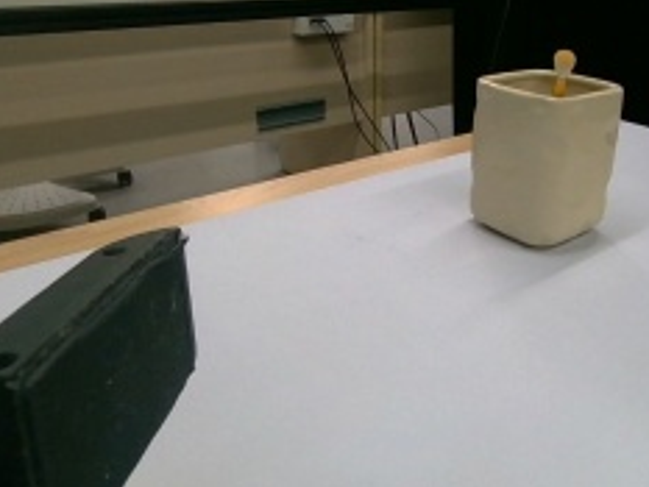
* **width of the cup at (544, 137):** 9.8 cm
* **camera depth of the cup at (544, 137):** 38.4 cm
